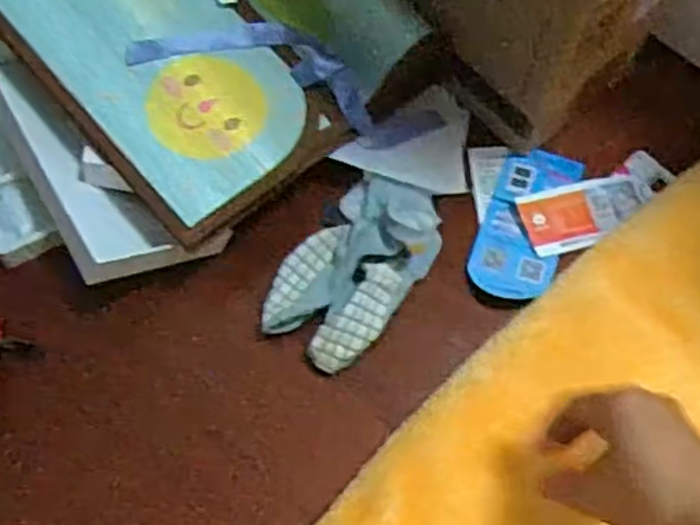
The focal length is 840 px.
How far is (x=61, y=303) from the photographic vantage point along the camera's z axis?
1.914 feet

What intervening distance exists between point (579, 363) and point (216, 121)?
0.294m

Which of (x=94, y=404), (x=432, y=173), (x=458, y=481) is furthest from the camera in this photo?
(x=432, y=173)

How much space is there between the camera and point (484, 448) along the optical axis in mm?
517

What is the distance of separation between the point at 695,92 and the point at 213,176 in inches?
16.05

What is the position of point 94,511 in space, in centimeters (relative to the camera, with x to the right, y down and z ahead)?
(-16.2, 15.8, 53.7)

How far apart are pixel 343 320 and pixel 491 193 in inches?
6.31

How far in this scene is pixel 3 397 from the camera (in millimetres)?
557

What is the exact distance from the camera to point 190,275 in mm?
601

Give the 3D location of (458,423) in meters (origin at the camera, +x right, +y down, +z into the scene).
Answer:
(0.068, 0.101, 0.525)

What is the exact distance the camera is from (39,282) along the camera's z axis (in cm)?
58.6

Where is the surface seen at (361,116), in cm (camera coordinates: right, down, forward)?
(0.8, -10.7, 61.2)

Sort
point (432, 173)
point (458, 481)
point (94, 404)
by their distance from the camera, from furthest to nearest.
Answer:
point (432, 173) → point (94, 404) → point (458, 481)

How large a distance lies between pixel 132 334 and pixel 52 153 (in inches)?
5.33

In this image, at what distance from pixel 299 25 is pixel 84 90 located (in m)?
0.167

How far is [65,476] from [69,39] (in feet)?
0.977

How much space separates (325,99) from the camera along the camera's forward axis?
1.999 feet

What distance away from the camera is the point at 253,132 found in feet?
1.919

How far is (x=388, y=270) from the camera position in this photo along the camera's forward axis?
1.914 ft

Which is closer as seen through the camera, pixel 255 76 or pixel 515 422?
pixel 515 422

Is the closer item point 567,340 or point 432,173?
point 567,340

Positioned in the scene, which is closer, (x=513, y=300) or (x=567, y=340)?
(x=567, y=340)

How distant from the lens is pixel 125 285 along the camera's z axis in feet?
1.963
